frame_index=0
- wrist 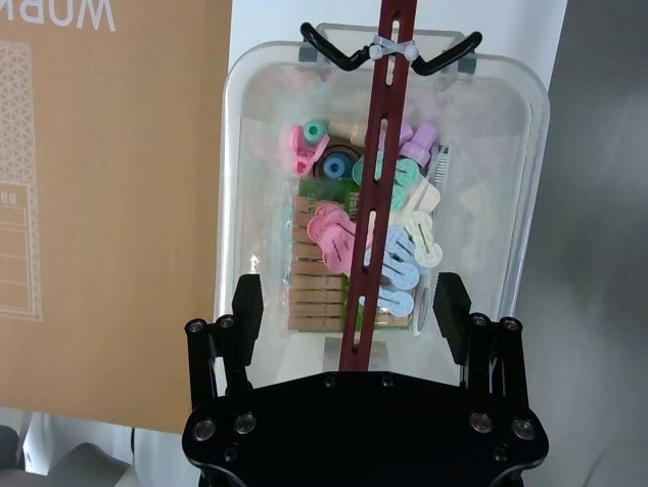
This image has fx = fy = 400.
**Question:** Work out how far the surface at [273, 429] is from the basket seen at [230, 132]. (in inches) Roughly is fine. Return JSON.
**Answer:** {"estimate_in": 8}

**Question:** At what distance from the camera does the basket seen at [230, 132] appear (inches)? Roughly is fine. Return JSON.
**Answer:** {"estimate_in": 10}

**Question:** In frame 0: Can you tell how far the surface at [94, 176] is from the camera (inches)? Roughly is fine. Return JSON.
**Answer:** {"estimate_in": 18}

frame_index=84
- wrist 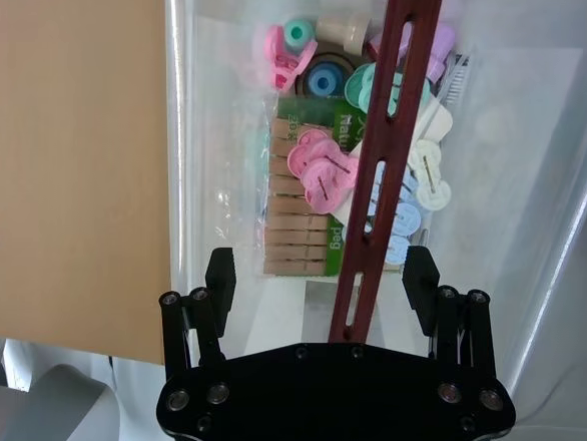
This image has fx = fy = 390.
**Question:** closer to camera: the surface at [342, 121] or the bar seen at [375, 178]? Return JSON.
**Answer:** {"estimate": "bar seen at [375, 178]"}

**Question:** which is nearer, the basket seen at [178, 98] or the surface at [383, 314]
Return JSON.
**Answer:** {"estimate": "basket seen at [178, 98]"}

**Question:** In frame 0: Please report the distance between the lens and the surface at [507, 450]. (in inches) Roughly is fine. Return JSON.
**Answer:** {"estimate_in": 4}

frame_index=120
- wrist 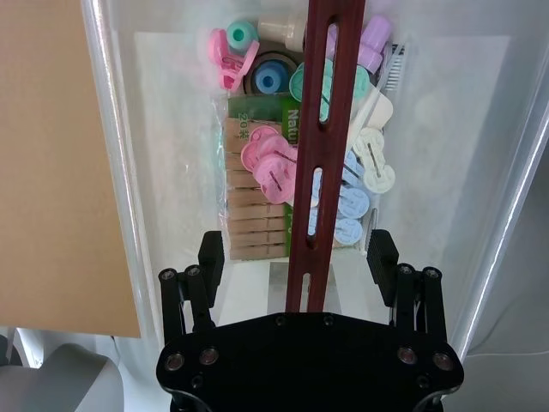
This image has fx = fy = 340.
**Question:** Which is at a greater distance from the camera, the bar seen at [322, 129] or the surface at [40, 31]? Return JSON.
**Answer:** {"estimate": "surface at [40, 31]"}

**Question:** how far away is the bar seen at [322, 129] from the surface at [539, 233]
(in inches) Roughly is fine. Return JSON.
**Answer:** {"estimate_in": 44}

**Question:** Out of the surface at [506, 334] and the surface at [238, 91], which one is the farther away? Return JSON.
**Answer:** {"estimate": "surface at [506, 334]"}

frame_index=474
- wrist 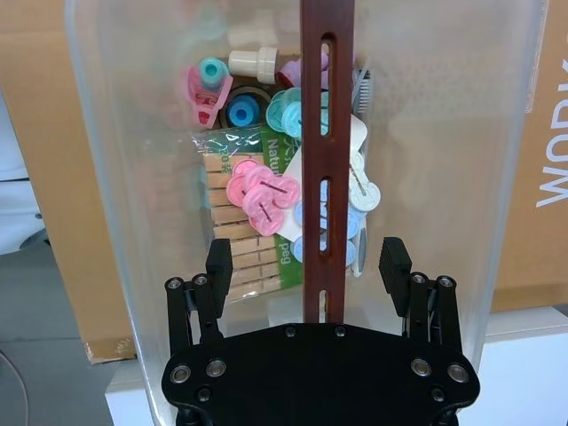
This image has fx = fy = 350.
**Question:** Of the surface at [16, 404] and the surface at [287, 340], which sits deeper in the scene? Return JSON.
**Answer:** {"estimate": "surface at [16, 404]"}

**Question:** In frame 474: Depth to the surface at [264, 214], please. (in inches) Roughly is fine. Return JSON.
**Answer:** {"estimate_in": 11}

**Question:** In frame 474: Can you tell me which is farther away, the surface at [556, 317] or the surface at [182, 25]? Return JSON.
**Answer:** {"estimate": "surface at [556, 317]"}

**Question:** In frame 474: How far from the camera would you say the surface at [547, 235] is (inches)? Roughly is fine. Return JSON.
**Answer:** {"estimate_in": 15}

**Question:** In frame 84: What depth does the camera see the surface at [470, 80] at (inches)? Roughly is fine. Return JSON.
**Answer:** {"estimate_in": 12}

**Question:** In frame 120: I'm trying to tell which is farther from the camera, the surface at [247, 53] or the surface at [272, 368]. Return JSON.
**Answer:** {"estimate": "surface at [247, 53]"}

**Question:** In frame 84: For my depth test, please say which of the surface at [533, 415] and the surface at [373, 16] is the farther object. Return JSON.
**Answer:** {"estimate": "surface at [533, 415]"}

